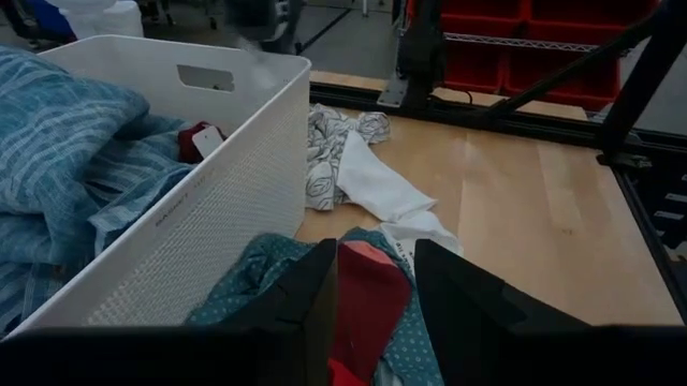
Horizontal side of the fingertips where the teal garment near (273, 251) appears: left
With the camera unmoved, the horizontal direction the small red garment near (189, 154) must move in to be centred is right.
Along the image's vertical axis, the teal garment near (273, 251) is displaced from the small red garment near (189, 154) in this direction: down.
